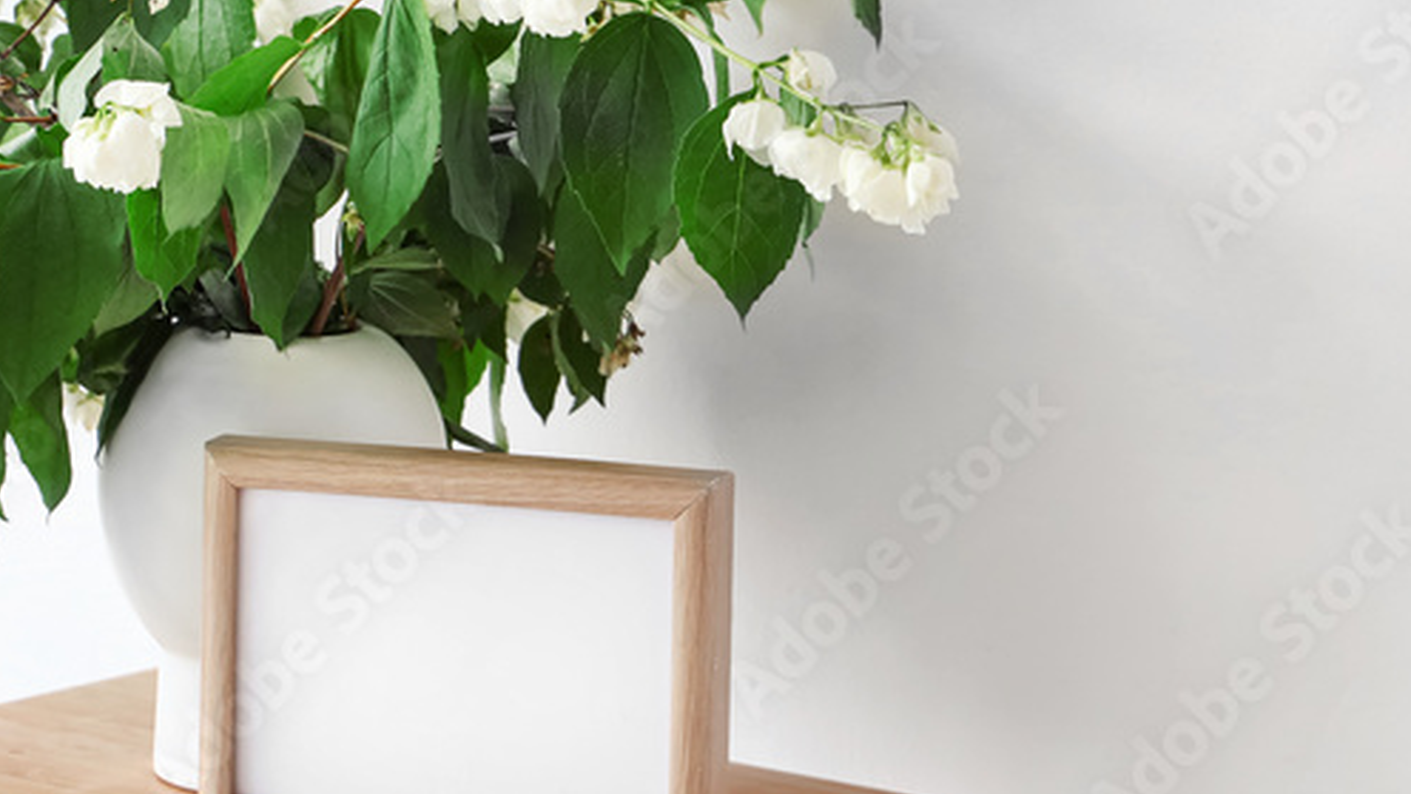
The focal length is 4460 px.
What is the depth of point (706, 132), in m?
1.54
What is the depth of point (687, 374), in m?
1.84
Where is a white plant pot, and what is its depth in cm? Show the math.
Pixel: (177, 476)
Opposite edges: (155, 761), (337, 334)
Span in pixels = √((337 − 155)² + (761 − 334)²) = 464 px
True span ≈ 17.3 cm
Depth = focal length × true span / span in pixels = 4460 × 17.3 / 464 = 166.3 cm
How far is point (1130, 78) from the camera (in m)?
1.74
